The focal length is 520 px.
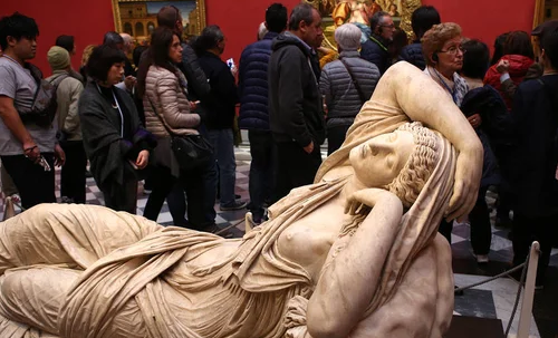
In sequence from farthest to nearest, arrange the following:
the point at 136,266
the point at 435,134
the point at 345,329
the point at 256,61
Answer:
1. the point at 256,61
2. the point at 136,266
3. the point at 435,134
4. the point at 345,329

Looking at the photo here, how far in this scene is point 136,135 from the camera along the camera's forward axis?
149 inches

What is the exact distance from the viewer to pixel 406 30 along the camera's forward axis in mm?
7536

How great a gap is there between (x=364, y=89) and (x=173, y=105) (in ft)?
5.06

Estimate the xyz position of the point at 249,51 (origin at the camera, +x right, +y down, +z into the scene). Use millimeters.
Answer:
(-263, -1047, 4674)

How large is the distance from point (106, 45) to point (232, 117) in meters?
1.95

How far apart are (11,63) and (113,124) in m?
0.84

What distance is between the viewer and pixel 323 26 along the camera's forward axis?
7949 millimetres

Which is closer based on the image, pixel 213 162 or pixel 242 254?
pixel 242 254

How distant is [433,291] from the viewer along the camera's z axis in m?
1.66

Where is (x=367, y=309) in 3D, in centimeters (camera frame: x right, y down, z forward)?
(27, 42, 156)

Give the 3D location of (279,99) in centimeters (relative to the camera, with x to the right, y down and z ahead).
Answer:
(1, -51, 385)

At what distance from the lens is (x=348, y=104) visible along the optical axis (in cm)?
434

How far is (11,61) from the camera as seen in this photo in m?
3.69

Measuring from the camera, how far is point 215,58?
204 inches

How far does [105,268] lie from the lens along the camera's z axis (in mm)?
2133

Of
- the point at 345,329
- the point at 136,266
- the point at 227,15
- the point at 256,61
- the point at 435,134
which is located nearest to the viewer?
the point at 345,329

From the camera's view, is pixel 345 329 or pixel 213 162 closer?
pixel 345 329

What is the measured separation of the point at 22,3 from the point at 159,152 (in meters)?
6.48

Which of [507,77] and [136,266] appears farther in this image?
[507,77]

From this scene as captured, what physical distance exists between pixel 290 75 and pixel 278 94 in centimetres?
26

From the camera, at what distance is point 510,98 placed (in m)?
4.06

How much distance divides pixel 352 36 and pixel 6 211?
9.29ft
